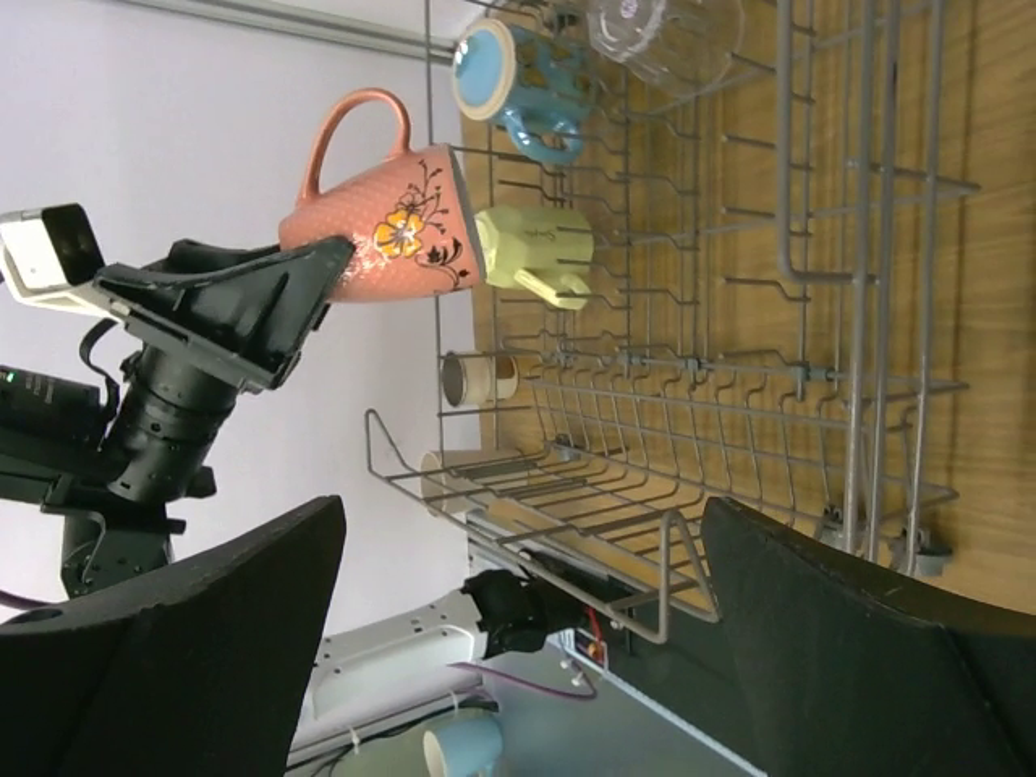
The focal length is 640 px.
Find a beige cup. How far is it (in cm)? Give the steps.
Pixel: (479, 381)
Edges: (441, 379), (517, 379)
Apparent size = 517 - 441 = 76 px
Physical size ~ 10.7 cm
Distance = focal length * physical size / apparent size = 640 * 10.7 / 76 = 90.1 cm
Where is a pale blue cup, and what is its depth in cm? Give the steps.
Pixel: (470, 753)
Edges: (423, 744), (502, 744)
Apparent size = 502 - 423 = 79 px
Physical size ~ 12.4 cm
Distance = focal length * physical size / apparent size = 640 * 12.4 / 79 = 100.5 cm
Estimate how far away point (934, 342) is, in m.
0.40
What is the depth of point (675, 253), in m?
0.58
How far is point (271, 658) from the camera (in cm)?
10.6
